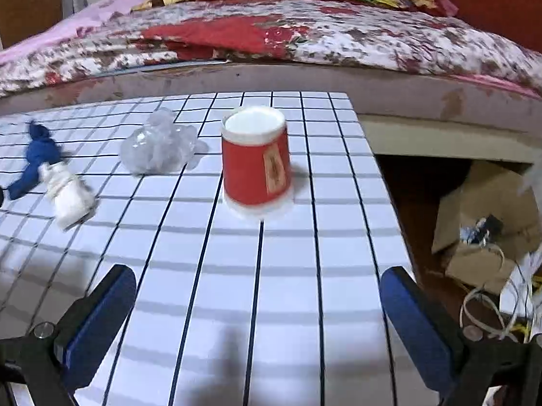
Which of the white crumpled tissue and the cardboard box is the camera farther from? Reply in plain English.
Farther: the cardboard box
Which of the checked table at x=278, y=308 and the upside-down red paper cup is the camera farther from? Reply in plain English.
Farther: the upside-down red paper cup
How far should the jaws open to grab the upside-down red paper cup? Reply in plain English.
Close to 58 millimeters.
